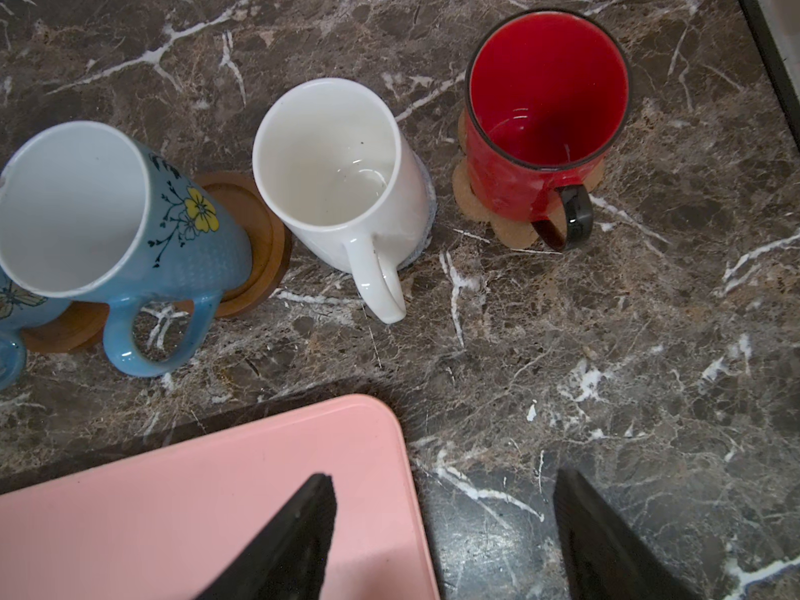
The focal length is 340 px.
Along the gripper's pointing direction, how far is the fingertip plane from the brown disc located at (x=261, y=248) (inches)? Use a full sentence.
Along the gripper's pointing direction, the brown disc located at (x=261, y=248) lies ahead of the fingertips by 7.5 inches.
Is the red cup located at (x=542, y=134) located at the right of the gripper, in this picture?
Yes.
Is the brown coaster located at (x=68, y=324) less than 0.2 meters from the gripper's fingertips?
No.
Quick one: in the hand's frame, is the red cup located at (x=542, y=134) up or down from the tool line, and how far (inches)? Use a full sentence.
The up/down offset of the red cup located at (x=542, y=134) from the tool axis, in the gripper's frame, is 3.0 inches up.
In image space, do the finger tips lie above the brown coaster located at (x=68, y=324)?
No.
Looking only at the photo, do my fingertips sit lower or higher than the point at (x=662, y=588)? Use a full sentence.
The fingertips are higher in the photo.
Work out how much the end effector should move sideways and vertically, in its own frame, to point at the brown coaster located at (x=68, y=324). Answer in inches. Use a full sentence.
To center the brown coaster located at (x=68, y=324) on the tool axis, the gripper moves 11.5 inches left and 1.9 inches down.
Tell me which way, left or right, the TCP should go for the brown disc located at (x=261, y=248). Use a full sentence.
Relative to the end effector, the brown disc located at (x=261, y=248) falls on the left.
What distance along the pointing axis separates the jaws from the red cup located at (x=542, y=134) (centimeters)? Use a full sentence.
The approach depth from the fingertips to the red cup located at (x=542, y=134) is about 21.6 centimeters.
